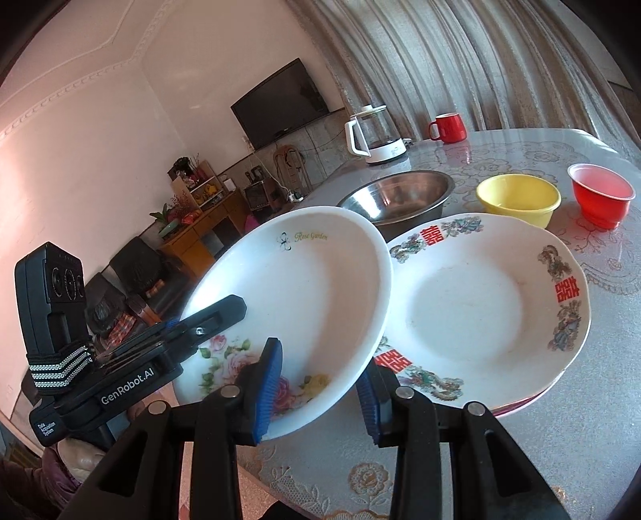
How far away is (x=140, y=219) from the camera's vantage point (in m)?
2.404

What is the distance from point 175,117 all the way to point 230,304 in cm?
368.8

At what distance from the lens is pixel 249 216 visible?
111.62 inches

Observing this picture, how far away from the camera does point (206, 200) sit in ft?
9.607

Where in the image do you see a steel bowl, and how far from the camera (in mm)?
(401,192), 343 mm

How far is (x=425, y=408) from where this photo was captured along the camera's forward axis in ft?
0.217

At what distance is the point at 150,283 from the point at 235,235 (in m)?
1.261

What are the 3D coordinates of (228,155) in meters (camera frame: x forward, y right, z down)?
(2.607, -1.061, -1.514)

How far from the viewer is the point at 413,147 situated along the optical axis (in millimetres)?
661

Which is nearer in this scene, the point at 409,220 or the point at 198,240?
the point at 409,220

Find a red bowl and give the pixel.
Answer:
(601,194)

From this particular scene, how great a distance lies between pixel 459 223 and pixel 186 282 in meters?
2.701

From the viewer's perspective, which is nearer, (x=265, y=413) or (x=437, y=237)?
(x=265, y=413)

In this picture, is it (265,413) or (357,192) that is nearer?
(265,413)

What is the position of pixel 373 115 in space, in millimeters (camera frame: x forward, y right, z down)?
(575, 167, -467)

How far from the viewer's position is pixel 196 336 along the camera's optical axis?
0.128 meters

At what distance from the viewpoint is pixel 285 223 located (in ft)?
0.608

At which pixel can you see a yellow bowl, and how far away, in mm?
(519, 198), 230 mm

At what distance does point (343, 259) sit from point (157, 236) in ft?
10.247

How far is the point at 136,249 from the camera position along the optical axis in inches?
89.56
